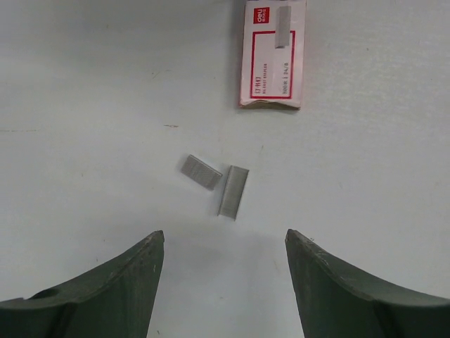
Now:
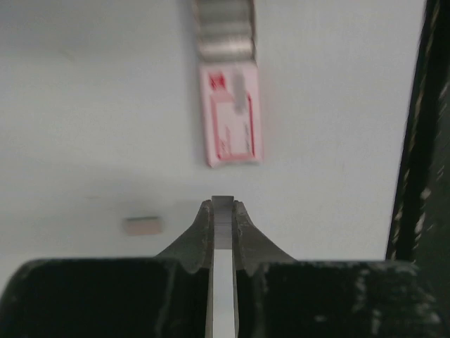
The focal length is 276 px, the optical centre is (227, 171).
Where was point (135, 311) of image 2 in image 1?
on the gripper
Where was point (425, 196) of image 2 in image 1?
out of view
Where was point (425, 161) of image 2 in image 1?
out of view
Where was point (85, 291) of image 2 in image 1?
on the gripper
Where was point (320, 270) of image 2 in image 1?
on the gripper
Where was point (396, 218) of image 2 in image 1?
out of view
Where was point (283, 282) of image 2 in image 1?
on the gripper
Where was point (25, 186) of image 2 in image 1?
[109, 87]
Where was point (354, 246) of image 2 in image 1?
out of view
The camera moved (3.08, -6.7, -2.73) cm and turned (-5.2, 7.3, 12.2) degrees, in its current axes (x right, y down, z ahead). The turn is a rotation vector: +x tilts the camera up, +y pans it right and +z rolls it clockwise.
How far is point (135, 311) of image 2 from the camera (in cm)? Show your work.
In image 1: it moves with the camera, so can't triangulate
Depth ≈ 3.5 cm
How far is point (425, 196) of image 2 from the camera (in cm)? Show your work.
In image 1: out of view, so can't triangulate
Depth ≈ 20.8 cm
